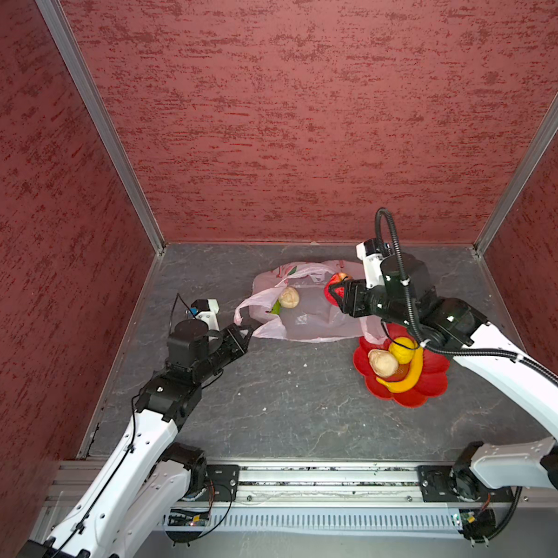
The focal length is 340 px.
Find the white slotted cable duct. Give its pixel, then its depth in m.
(447, 518), 0.723 m
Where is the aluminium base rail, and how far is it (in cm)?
(257, 483), 76.8 cm
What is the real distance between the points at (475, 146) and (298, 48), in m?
0.572
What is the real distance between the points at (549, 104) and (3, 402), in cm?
141.0
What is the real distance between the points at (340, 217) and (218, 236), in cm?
45.4
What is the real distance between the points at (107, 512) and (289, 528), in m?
0.429
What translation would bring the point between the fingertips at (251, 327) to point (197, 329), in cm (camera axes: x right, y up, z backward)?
-6.3, 2.6, 19.0
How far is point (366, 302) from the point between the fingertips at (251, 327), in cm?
29.2
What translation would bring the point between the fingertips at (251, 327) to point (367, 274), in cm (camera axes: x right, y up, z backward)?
24.1, 12.2, 14.9
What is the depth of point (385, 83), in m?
0.832
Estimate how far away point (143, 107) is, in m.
0.888
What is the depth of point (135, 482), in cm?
45.5
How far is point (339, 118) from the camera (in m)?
0.901
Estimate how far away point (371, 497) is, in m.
0.745
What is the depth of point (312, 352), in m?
0.964
